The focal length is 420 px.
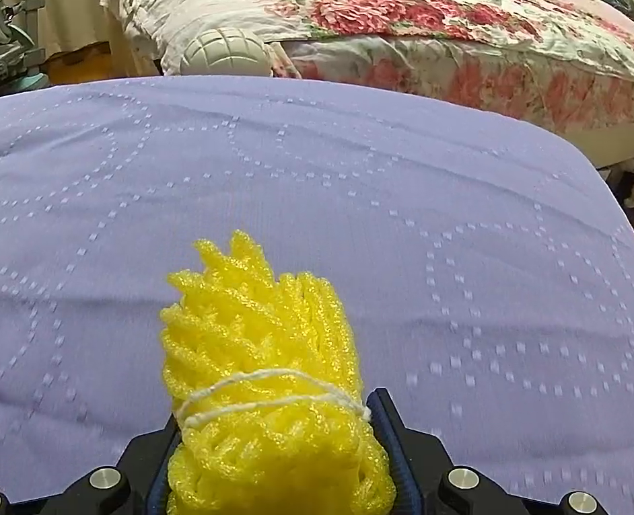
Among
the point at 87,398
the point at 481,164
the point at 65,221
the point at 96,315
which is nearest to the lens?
the point at 87,398

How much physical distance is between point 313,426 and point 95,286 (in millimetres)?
118

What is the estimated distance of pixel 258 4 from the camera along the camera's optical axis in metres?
0.429

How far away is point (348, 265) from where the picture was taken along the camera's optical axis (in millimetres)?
161

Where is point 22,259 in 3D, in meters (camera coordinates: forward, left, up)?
(0.154, 0.132, 0.002)

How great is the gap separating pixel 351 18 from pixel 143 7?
1.221 ft

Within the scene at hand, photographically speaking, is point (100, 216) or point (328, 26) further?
point (328, 26)

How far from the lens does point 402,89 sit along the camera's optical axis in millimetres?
507

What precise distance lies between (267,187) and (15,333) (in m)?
0.128

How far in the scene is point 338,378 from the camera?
0.265 ft

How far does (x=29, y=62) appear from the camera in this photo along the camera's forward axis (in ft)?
5.073

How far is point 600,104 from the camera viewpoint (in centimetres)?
77.7

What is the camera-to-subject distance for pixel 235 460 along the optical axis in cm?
6.5

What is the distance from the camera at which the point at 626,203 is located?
4.362 feet

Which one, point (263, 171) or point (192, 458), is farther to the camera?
point (263, 171)

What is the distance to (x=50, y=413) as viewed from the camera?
108 millimetres

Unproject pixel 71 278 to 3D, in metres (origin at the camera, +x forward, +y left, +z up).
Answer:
(0.148, 0.100, -0.007)

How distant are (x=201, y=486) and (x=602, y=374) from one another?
14.9 centimetres

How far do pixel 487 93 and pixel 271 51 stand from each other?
0.377 metres

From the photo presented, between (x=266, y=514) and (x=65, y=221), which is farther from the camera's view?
(x=65, y=221)

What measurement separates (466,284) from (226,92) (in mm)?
202

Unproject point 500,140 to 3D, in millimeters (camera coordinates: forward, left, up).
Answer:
(245, -120, 78)

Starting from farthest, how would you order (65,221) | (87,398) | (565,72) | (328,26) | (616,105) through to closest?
1. (616,105)
2. (565,72)
3. (328,26)
4. (65,221)
5. (87,398)
